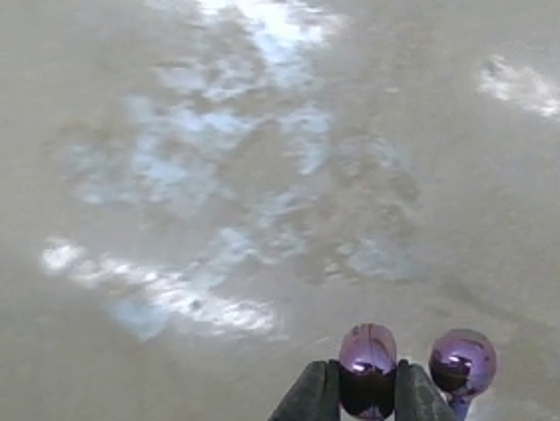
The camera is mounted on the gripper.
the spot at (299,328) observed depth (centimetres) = 25.0
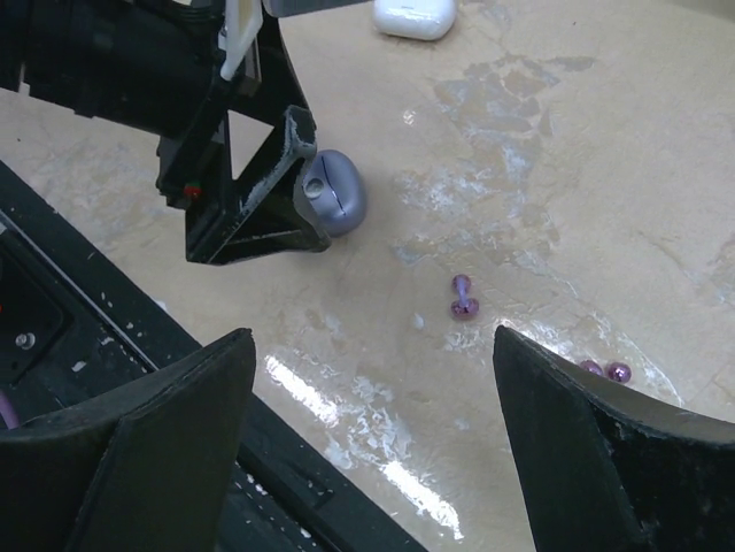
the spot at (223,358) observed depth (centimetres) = 11.7
